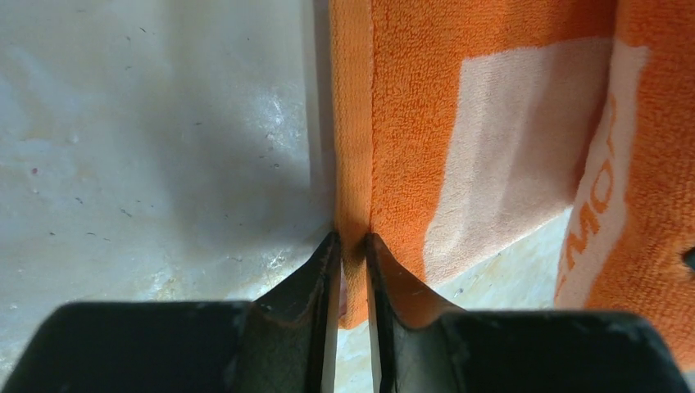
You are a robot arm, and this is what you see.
Camera-to-towel at 410,123 range (cm)? No need to be exact. Answer in JSON.
Answer:
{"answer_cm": 14}
distance from camera to the orange hem at 352,237 (cm)? No need to be exact. Answer in JSON.
Answer:
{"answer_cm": 15}
How far apart, point to point, are the orange hem at 352,237 and the towel at 410,123 (cm)? No need to be exact. Answer in JSON.
Answer:
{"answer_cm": 5}
